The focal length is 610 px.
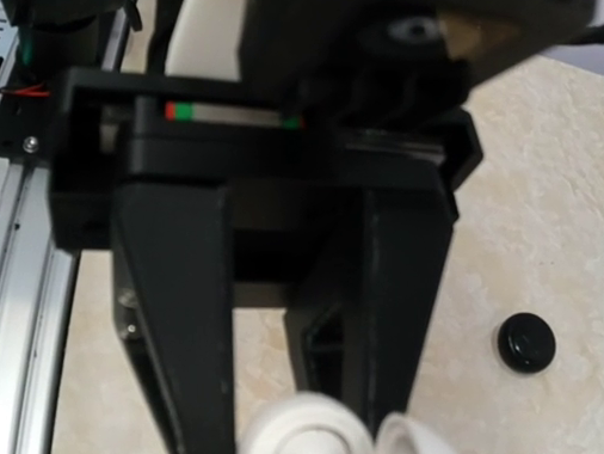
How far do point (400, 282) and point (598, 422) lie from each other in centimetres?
43.0

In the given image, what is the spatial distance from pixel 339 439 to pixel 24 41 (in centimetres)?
41.1

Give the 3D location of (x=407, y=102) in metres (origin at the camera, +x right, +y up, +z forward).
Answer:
(0.015, 0.018, 0.086)

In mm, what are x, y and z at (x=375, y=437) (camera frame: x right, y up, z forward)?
(13, -39, 108)

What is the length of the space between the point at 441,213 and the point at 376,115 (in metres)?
0.042

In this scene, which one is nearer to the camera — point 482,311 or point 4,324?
point 4,324

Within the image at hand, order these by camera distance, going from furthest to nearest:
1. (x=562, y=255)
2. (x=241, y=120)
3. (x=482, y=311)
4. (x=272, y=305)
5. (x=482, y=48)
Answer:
(x=562, y=255), (x=482, y=311), (x=272, y=305), (x=241, y=120), (x=482, y=48)

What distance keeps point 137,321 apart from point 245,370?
27.2 centimetres

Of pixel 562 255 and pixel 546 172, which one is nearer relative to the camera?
pixel 562 255

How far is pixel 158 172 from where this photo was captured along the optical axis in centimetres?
10.8

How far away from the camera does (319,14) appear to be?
0.215ft

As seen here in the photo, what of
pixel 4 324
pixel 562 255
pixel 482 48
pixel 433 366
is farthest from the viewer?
pixel 562 255

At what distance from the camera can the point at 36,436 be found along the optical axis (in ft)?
1.102

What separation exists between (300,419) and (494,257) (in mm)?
442

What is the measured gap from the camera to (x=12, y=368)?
13.80 inches

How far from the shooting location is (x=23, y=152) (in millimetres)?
417

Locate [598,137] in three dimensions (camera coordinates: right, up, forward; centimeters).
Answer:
(33.9, 10.1, 64.8)

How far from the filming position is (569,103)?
66.4cm

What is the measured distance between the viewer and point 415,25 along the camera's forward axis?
6.9 centimetres

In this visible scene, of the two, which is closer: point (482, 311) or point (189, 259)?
point (189, 259)

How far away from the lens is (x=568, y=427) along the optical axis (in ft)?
1.460

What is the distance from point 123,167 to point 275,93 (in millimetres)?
36

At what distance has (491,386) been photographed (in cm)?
44.4
